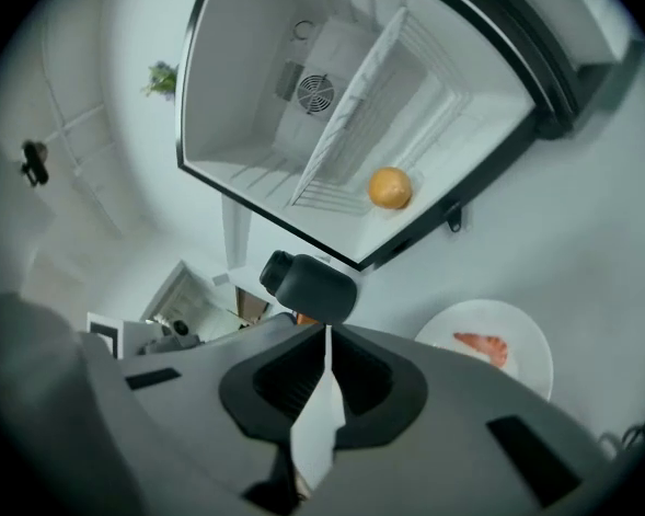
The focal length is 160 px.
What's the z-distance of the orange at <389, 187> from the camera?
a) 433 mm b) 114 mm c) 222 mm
c
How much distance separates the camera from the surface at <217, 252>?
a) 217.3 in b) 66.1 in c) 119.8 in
b
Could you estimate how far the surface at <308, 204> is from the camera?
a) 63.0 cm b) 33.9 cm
b
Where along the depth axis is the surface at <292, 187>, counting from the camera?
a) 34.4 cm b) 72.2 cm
a
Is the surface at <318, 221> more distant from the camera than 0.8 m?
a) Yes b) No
b
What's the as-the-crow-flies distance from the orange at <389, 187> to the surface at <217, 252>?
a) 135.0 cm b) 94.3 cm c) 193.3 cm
c
